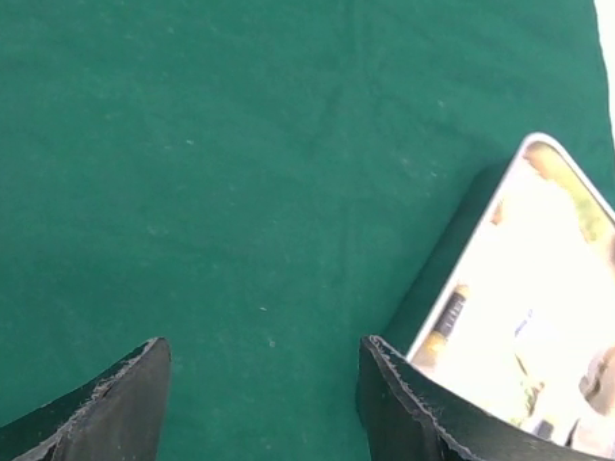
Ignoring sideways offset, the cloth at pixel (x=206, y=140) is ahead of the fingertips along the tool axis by 14.9 cm.
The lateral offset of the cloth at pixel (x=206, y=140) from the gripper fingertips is 3.7 cm left.
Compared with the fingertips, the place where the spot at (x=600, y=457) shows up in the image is lower.
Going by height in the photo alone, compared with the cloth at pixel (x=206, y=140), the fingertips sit lower.
